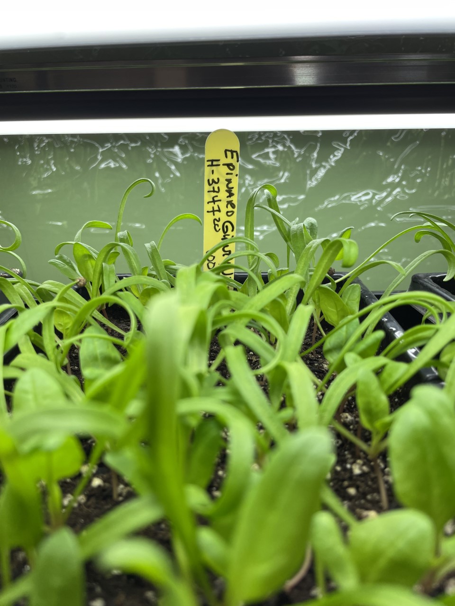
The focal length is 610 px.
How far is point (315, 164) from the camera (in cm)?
40.5
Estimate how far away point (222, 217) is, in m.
0.318
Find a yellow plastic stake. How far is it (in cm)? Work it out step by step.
Pixel: (221, 196)
Opposite edges: (222, 273), (223, 129)
Size in the image = sqrt((223 - 222)^2 + (273 - 129)^2) = 144 px
Physical size: about 7.4 cm
Depth = focal length * physical size / size in the image = 610 * 7.4 / 144 = 31.3 cm
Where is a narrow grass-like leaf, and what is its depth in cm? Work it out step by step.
Pixel: (253, 393)
Opposite edges: (226, 347), (279, 441)
Size in the image = sqrt((279 - 226)^2 + (441 - 347)^2) = 108 px
Physical size: about 3.1 cm
Depth = focal length * physical size / size in the image = 610 * 3.1 / 108 = 17.5 cm
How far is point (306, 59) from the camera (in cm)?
29.4
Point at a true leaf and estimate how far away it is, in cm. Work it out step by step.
Pixel: (394, 547)
Opposite edges: (353, 558), (435, 536)
Size in the image = sqrt((435 - 353)^2 + (558 - 536)^2) = 85 px
Physical size: about 1.9 cm
Depth = focal length * physical size / size in the image = 610 * 1.9 / 85 = 13.6 cm
